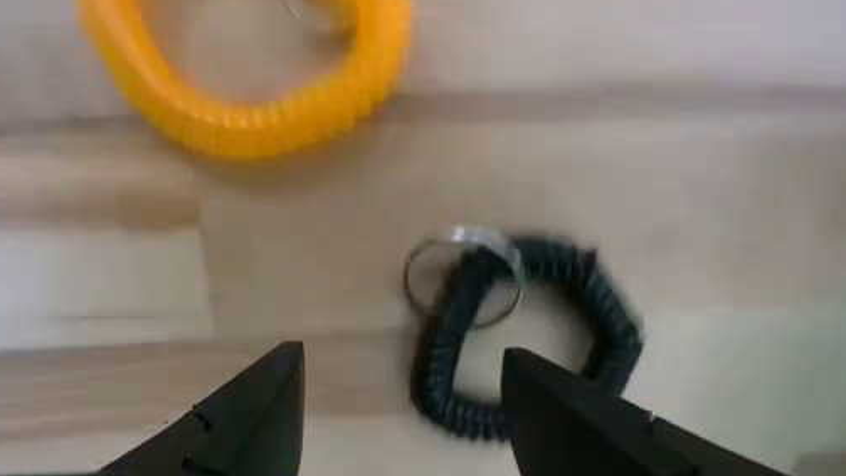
Q1. Does the right side of the frame lie nearer to the orange spring keychain seen at (231, 132) than the left side does?
A1. No

Q2. To slide the black spring keychain seen at (530, 259) toward the orange spring keychain seen at (231, 132), which way do I push it, right or left, from the camera's view?
A2. Left

